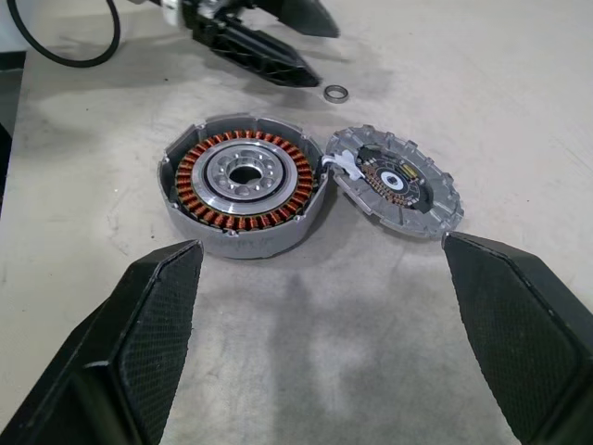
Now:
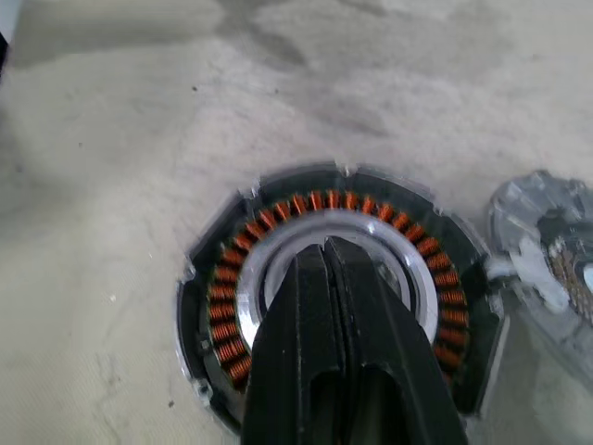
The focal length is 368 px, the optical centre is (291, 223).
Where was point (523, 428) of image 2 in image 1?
[343, 246]
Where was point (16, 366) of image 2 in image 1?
[59, 221]
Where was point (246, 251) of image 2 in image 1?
[197, 155]
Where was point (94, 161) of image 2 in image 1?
[99, 120]
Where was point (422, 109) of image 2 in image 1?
[314, 97]
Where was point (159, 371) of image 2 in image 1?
[145, 223]
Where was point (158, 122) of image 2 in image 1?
[141, 99]
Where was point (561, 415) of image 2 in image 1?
[365, 241]
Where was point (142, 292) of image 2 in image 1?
[134, 187]
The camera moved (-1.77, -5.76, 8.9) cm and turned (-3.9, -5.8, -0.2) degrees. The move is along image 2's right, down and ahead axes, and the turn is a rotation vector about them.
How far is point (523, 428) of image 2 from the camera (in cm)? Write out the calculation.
Match in image 1: (343, 246)
Lens distortion: small
Without the rotation = (343, 246) rotated by (3.9, 5.8, 0.2) degrees = (382, 221)
Shift in y = 221 - 428 = -207 px
Pixels from centre = 221 - 223 = -2 px
Depth = (focal length * move down - pixels from centre * move ahead) / shift = (368 * (-5.76) - (-2) * 8.9) / (-207) = (-2119.68 - (-17.8)) / (-207) = -2101.88 / (-207) = 10.2 cm
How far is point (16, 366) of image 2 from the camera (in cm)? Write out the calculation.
Match in image 1: (59, 221)
Lens distortion: small
Without the rotation = (59, 221) rotated by (3.9, 5.8, 0.2) degrees = (108, 196)
Shift in y = 196 - 366 = -170 px
Pixels from centre = 196 - 223 = -27 px
Depth = (focal length * move down - pixels from centre * move ahead) / shift = (368 * (-5.76) - (-27) * 8.9) / (-170) = (-2119.68 - (-240.3)) / (-170) = -1879.38 / (-170) = 11.1 cm
